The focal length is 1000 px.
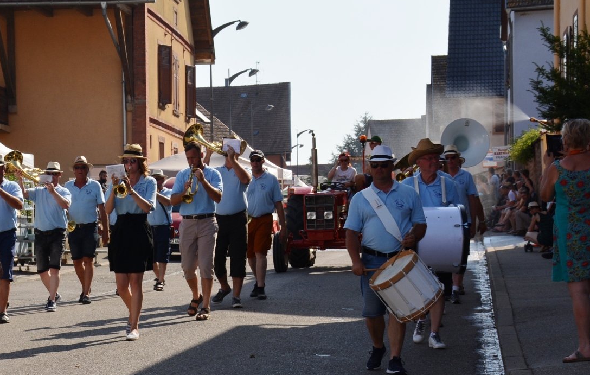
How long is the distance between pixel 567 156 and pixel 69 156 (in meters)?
24.7

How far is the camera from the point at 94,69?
30.2 metres

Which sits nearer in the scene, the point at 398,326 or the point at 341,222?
the point at 398,326

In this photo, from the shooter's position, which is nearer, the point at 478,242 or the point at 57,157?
the point at 478,242

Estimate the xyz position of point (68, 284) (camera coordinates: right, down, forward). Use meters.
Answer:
(-3.75, 1.61, 16.44)

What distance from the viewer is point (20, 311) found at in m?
12.5

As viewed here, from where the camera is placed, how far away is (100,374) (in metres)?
7.84

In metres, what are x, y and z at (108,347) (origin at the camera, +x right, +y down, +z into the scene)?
(-1.73, 1.48, 9.24)

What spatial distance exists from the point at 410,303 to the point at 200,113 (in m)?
48.4

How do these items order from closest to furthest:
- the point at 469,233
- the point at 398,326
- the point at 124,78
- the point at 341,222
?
the point at 398,326
the point at 469,233
the point at 341,222
the point at 124,78

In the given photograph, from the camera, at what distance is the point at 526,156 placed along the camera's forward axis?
26.9 metres

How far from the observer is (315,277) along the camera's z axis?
16.4 metres

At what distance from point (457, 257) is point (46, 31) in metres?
23.3

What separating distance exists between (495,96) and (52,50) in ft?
95.0

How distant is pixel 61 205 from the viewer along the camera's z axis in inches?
484

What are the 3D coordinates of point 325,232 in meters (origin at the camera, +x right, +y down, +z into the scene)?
(0.53, 0.78, 17.54)

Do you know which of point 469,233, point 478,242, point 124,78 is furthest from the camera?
point 124,78

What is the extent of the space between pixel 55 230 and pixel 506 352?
260 inches

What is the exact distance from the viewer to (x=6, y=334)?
10.3 meters

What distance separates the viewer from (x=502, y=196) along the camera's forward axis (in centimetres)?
2835

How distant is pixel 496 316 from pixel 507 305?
54 cm

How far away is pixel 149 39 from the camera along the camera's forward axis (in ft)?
101

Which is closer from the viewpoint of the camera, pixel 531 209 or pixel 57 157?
pixel 531 209
